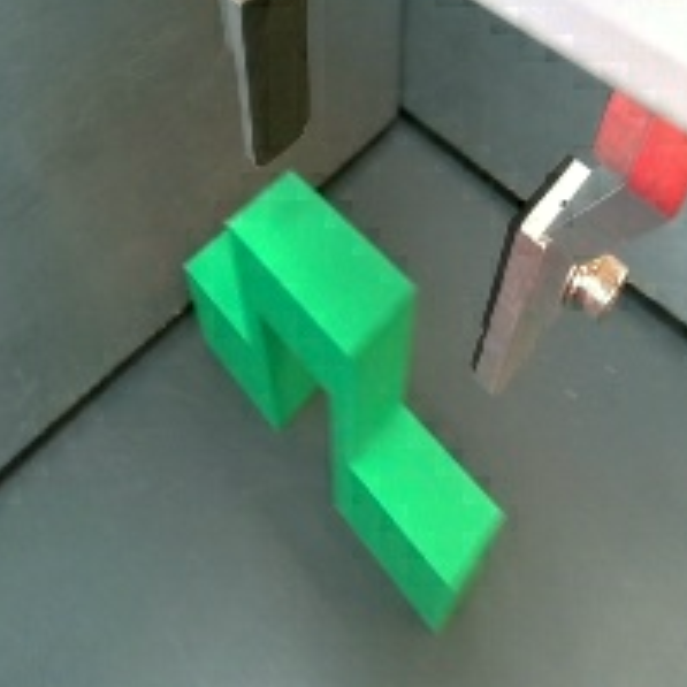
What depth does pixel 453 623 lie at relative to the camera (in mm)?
225

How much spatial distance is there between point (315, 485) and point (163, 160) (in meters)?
0.15

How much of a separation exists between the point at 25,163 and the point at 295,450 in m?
0.16

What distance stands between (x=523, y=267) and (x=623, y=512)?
0.17 m

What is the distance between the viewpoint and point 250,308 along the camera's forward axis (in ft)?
0.70

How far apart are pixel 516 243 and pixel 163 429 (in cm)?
20.3

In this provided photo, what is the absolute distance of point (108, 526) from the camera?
0.24m

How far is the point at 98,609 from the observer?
0.748ft

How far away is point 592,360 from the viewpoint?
0.931 feet

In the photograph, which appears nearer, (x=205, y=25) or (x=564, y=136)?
(x=205, y=25)

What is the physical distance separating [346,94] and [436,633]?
23.7cm

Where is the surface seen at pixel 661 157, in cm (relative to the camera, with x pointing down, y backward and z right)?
(-2.4, -9.2, 5.5)

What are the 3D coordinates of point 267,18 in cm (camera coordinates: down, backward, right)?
(-6.8, -14.9, -2.1)

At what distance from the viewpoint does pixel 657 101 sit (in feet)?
0.21

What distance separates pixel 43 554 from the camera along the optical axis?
0.783ft

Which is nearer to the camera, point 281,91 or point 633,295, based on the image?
point 281,91

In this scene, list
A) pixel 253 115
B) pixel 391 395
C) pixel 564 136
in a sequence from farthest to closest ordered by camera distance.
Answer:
pixel 564 136, pixel 391 395, pixel 253 115

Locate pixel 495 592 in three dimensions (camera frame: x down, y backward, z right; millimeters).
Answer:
(80, -231, 65)

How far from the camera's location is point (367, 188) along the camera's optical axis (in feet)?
1.13

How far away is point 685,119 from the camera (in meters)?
0.06

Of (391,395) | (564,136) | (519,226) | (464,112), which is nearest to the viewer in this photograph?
(519,226)

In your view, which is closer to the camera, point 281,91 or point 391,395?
point 281,91

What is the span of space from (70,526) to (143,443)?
4.2 centimetres
